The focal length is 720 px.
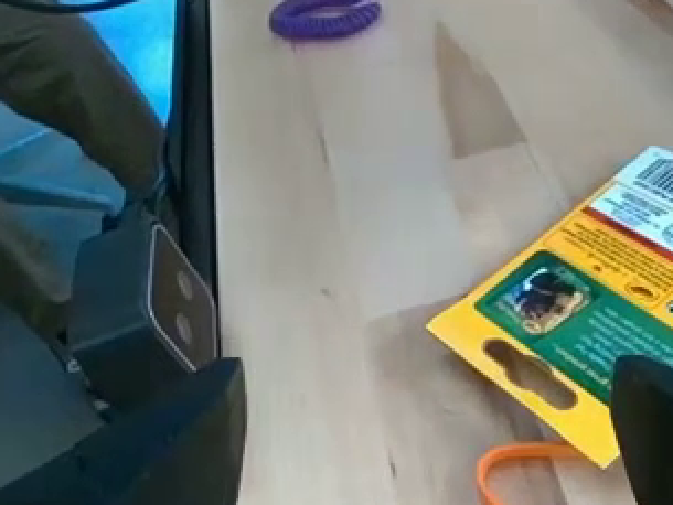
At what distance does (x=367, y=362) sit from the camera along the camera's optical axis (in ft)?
0.77

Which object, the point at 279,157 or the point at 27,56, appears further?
the point at 27,56

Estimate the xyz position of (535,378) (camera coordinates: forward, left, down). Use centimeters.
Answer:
(20.9, -6.0, 3.8)

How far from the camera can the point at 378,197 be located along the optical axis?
0.942 ft

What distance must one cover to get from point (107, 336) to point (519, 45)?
239 mm

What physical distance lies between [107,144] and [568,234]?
1.22 meters

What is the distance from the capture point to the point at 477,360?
0.713ft

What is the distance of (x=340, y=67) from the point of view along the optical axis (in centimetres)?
36.1

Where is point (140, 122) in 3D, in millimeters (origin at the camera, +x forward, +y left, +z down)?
(1335, 360, -240)

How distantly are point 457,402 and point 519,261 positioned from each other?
0.06m

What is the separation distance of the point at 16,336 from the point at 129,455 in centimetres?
155.2

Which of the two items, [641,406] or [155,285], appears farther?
[155,285]

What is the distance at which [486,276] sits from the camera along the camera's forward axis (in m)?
0.25

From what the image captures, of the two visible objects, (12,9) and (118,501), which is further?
(12,9)

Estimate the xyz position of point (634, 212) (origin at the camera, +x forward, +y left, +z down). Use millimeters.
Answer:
(239, -103, -14)

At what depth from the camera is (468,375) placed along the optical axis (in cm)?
22.1

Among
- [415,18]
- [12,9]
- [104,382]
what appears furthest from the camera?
[12,9]

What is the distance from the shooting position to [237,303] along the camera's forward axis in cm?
26.7

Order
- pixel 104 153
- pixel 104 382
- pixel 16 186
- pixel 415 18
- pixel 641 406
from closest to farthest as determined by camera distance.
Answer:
pixel 641 406, pixel 104 382, pixel 415 18, pixel 104 153, pixel 16 186

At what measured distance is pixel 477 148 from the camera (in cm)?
29.4

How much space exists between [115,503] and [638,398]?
0.223 feet

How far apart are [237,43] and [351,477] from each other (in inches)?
10.81

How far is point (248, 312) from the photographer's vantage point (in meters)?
0.26
